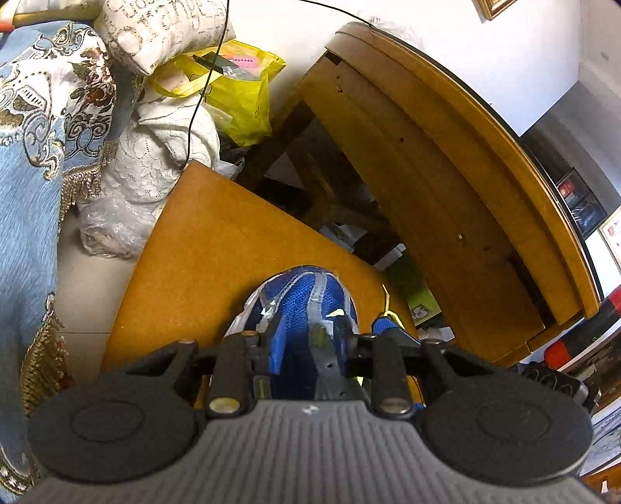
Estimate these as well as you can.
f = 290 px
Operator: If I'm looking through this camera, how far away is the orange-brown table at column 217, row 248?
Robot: 258 mm
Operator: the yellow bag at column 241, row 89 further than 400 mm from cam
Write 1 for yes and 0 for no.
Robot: 1
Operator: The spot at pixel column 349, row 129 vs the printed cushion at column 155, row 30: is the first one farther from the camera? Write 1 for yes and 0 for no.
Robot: 1
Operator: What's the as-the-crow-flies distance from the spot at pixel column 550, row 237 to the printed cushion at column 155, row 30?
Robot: 509 mm
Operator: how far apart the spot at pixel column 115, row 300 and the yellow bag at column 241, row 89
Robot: 584 mm
